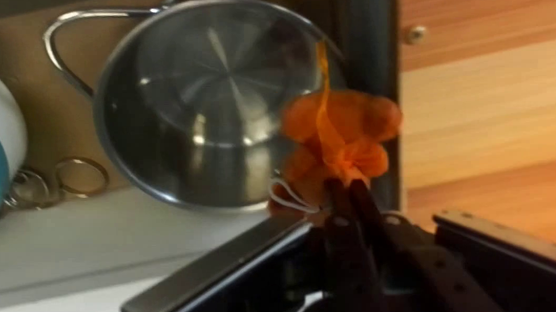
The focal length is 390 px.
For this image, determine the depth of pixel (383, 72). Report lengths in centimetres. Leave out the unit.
16.6
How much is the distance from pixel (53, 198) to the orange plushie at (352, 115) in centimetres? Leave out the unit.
23.3
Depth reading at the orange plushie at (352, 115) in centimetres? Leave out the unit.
15.9
